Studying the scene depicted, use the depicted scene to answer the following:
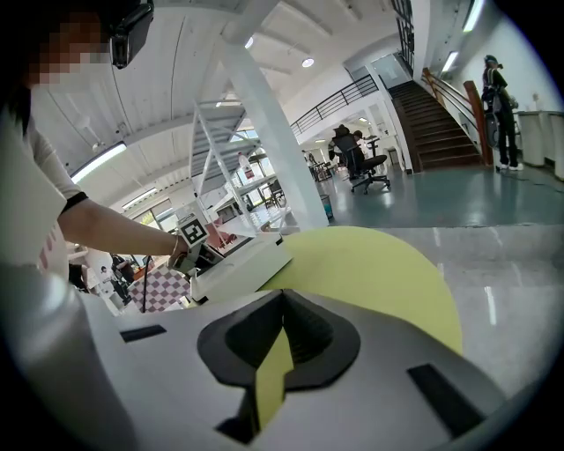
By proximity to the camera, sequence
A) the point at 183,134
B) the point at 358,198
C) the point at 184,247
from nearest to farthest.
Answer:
the point at 184,247 → the point at 358,198 → the point at 183,134

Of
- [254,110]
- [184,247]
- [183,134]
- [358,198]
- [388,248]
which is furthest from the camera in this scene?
[183,134]

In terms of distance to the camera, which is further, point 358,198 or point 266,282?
point 358,198

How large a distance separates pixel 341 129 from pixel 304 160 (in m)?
1.50

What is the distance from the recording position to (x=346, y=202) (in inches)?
75.30

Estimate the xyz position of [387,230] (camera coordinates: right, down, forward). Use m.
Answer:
(0.861, 0.049, 0.935)

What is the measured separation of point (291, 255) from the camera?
338 millimetres

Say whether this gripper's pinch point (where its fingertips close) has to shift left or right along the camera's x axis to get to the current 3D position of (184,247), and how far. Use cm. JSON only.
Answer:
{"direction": "left", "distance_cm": 25.1}

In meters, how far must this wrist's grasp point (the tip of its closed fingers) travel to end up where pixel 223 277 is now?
0.19

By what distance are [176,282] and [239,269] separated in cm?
148.3

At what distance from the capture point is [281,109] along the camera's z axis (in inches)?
41.44

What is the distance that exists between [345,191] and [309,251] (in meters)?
2.44

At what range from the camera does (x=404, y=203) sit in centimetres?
114.4

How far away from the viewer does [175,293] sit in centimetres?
113.6

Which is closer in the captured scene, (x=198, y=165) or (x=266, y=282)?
(x=266, y=282)

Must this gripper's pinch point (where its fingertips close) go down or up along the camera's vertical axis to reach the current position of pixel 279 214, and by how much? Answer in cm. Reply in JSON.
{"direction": "up", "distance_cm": 16.1}

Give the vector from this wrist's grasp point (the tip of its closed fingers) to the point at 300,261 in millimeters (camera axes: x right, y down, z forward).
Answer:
(52, 44, 236)

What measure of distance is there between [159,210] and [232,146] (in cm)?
432.2

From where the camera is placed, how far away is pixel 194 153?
1.56 meters

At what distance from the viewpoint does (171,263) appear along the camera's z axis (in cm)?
29.4

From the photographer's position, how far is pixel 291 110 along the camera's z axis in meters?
6.00

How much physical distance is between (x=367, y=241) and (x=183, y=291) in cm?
173.0

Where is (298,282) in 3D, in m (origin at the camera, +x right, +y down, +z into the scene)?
(0.033, 0.126, 0.274)

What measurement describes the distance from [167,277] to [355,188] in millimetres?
3159

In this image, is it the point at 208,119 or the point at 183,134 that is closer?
the point at 208,119

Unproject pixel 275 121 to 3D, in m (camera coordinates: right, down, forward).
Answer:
(-0.069, -0.918, 1.018)

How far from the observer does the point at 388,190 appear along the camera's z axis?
5.195 feet
